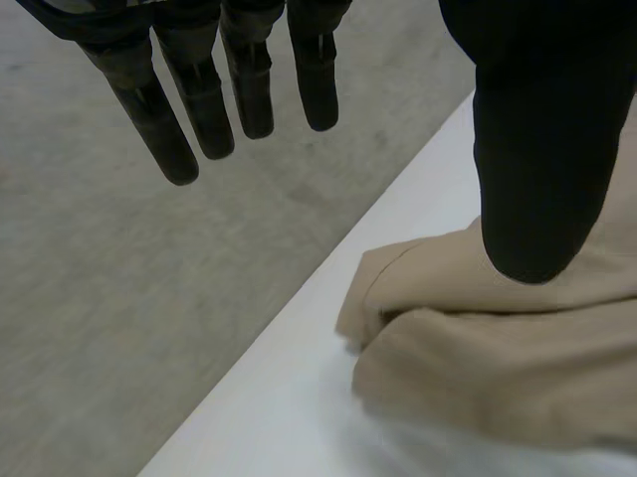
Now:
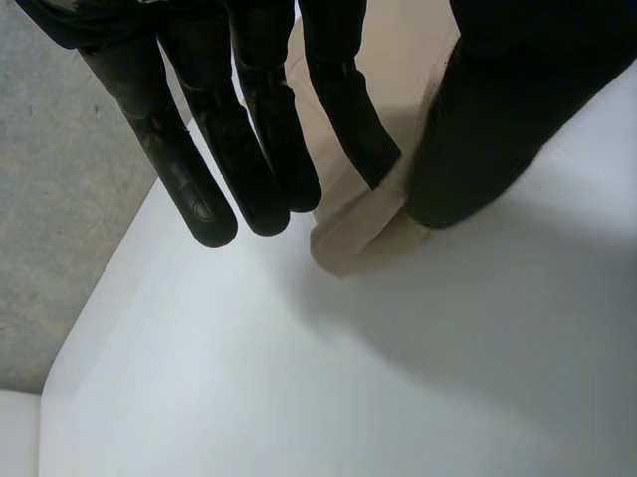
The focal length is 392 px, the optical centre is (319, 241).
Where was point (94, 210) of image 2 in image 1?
[173, 387]
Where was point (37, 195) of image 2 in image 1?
[135, 370]
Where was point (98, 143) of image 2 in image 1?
[193, 333]
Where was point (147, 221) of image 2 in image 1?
[214, 411]
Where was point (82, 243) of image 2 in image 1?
[155, 415]
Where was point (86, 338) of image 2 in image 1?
out of view
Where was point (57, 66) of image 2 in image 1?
[183, 274]
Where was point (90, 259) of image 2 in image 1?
[156, 431]
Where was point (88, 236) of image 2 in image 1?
[162, 409]
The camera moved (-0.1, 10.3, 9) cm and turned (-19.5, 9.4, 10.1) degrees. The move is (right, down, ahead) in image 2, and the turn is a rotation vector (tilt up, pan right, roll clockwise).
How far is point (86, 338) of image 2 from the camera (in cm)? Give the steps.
Same point in image 1: out of view, so can't triangulate
Depth ≈ 44.7 cm
